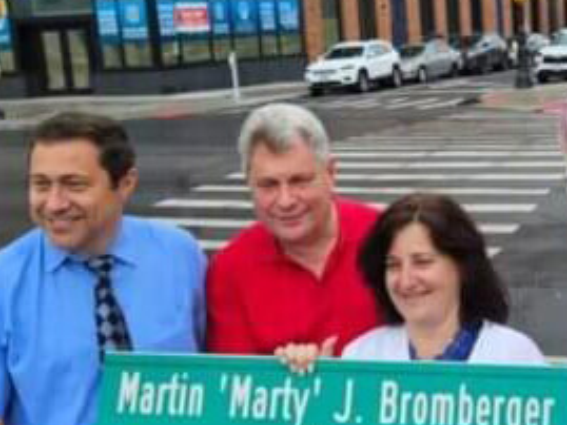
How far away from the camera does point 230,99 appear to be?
31332 mm

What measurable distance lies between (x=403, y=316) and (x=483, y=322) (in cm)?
19

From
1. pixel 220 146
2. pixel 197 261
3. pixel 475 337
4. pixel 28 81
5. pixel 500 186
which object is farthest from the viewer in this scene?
pixel 28 81

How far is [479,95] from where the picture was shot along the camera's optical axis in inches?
1134

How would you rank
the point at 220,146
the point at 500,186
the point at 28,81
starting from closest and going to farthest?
1. the point at 500,186
2. the point at 220,146
3. the point at 28,81

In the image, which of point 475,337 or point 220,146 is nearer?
point 475,337

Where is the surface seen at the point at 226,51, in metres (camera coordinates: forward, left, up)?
(35.61, 1.87, 5.36)

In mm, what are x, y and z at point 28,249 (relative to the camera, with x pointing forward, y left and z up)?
(2919, 672, -96)

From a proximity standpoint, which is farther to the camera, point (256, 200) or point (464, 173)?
point (464, 173)

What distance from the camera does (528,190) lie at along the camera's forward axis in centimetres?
1345

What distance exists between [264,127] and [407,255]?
2.09ft

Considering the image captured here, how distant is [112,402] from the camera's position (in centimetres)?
274

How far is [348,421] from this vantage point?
2.52 metres

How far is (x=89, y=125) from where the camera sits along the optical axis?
2.93m

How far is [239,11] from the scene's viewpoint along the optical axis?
119ft

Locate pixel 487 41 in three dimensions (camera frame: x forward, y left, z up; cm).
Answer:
(4099, -797, 670)

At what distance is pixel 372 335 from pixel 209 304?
555mm

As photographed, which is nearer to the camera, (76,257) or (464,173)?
(76,257)

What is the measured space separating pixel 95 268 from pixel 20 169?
1614 centimetres

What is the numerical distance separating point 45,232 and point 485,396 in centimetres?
125

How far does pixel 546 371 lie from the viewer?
228 cm

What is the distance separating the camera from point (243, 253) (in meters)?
2.96

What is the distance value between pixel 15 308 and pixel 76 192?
0.34m
